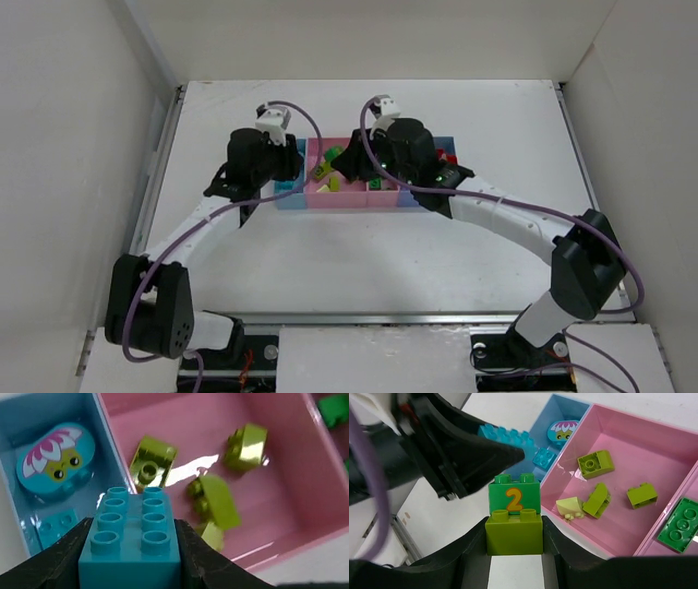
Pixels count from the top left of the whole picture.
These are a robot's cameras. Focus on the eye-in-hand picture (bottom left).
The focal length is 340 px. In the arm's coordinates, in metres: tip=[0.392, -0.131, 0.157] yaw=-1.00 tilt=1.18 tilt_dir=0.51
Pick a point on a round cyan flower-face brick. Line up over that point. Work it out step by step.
Round cyan flower-face brick: pixel (53, 457)
Where the gripper would land: (133, 526)
Offset right in the picture ≈ -0.051 m
Offset up in the picture ≈ 0.067 m
Picture right, in the arm's axes = (cos(yaw), sin(yaw)) = (cos(-1.00), sin(-1.00)) = (0.540, -0.841)
Picture up, in the arm's axes = (-sin(yaw), cos(yaw)) = (0.841, 0.540)
Move = offset right × picture right + offset up × picture up = -0.051 × (0.540, -0.841) + 0.067 × (0.841, 0.540) = (0.029, 0.079) m
New position = tip + move = (0.392, -0.131) + (0.029, 0.079) = (0.421, -0.052) m
Distance to move = √(0.029² + 0.079²) = 0.084 m
Lined up before the move (within 0.02 m)? 0.084 ≥ 0.02, so no
